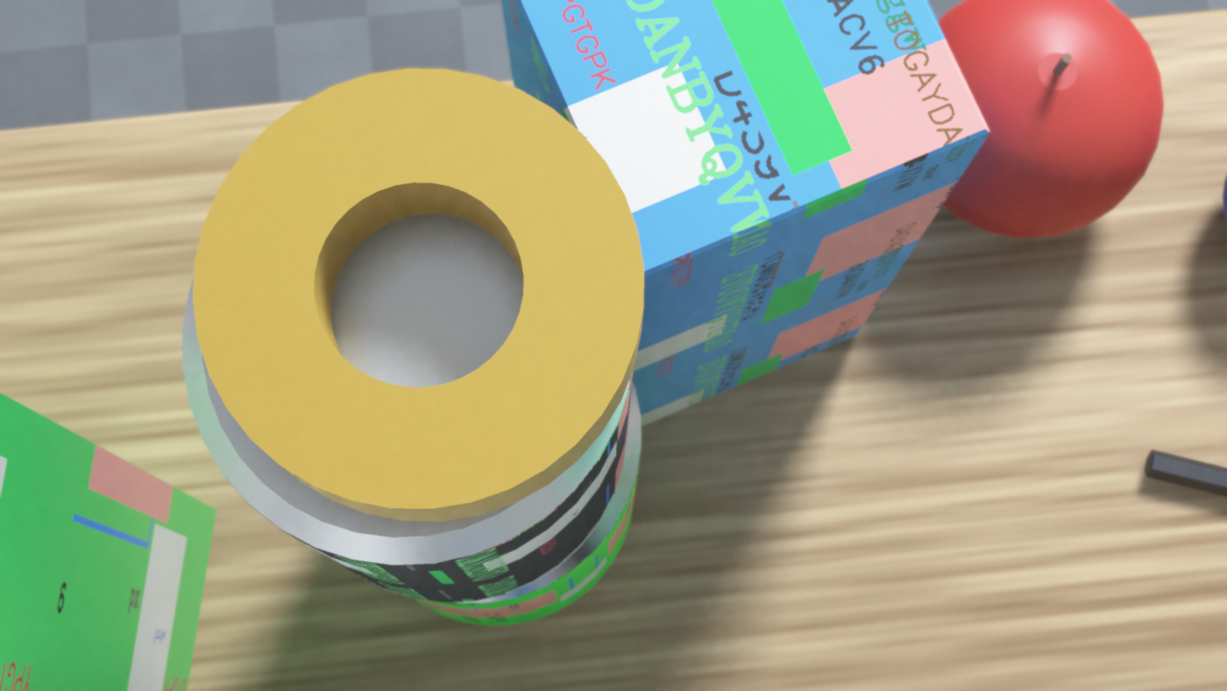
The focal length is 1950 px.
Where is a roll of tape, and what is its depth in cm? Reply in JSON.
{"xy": [372, 182], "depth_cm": 30.0}
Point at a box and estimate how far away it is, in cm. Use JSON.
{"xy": [755, 163], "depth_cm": 35.0}
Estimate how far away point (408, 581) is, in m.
0.352
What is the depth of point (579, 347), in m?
0.295
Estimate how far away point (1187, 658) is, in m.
0.523
